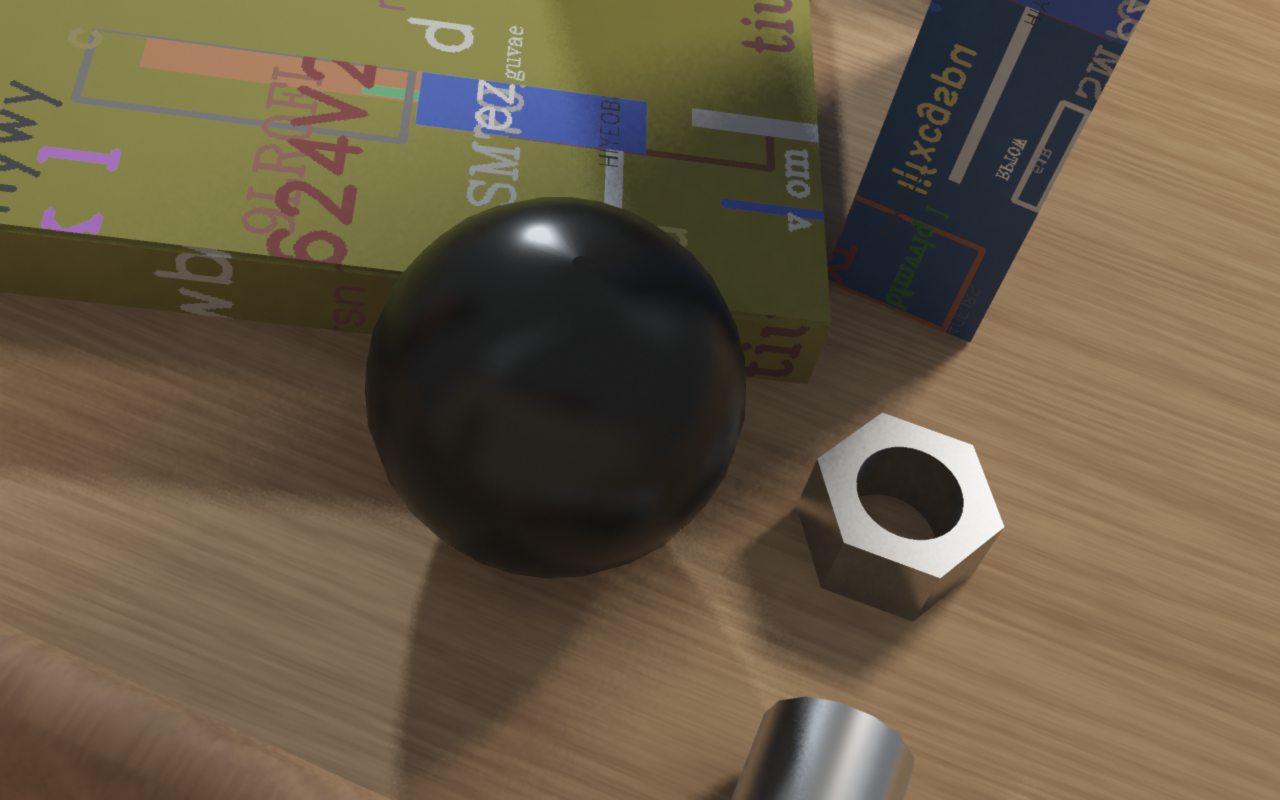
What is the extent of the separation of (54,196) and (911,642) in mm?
184

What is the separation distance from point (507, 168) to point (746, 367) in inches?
2.51

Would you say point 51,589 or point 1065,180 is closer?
point 51,589

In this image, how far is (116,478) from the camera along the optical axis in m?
0.31

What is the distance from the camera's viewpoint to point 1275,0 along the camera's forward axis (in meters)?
0.45

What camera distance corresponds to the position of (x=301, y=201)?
327 millimetres

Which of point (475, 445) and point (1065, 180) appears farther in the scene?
point (1065, 180)

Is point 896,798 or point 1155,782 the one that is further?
point 1155,782

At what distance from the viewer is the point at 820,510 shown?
31.4 cm

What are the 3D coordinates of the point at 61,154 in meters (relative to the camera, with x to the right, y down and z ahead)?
(-0.113, -0.048, 0.324)

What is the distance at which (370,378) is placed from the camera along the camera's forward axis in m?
0.28

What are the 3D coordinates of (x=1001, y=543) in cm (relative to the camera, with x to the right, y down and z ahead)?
(7.2, 2.8, 33.1)

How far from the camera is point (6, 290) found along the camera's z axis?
326 mm

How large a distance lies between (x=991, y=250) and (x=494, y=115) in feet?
0.35

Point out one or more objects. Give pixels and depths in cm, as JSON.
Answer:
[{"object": "ball", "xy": [555, 387], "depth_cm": 26.0}]

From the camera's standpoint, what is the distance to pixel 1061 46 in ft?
0.97

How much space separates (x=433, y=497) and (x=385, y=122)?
0.339ft

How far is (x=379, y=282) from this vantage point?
32.2cm
